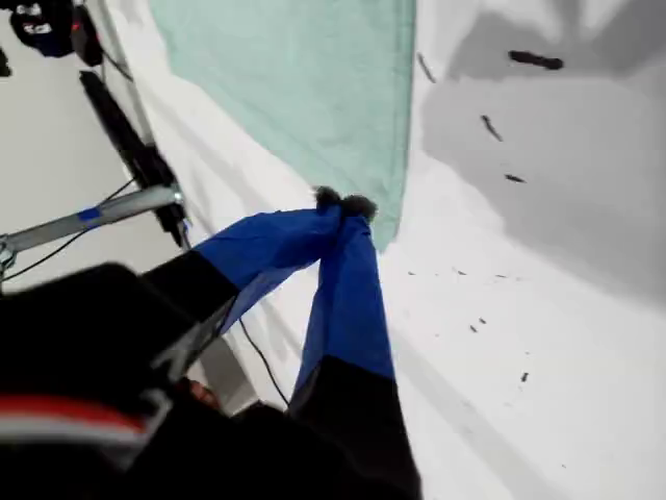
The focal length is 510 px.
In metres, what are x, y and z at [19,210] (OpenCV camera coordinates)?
(-0.541, -0.069, 0.897)

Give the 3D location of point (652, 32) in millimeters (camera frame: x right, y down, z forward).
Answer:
(56, -38, 89)

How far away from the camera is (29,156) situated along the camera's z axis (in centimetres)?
86.1

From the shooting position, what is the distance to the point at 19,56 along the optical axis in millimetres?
784

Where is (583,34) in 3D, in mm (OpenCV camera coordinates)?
(49, -42, 100)

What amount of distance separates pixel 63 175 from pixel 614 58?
3.159ft

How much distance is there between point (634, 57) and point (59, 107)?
3.036 feet

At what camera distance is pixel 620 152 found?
0.339ft

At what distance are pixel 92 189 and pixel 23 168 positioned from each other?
0.111 m

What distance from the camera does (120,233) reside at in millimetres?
958

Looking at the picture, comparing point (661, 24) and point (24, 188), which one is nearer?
point (661, 24)

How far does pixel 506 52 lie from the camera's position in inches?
4.60

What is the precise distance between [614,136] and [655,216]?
0.018 meters

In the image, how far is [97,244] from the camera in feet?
3.100

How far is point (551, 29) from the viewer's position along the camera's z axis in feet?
0.343

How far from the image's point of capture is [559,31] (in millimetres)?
103

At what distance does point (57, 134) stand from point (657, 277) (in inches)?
37.11

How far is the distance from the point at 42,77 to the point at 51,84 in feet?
0.054

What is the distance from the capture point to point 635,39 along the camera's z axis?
9.2 centimetres
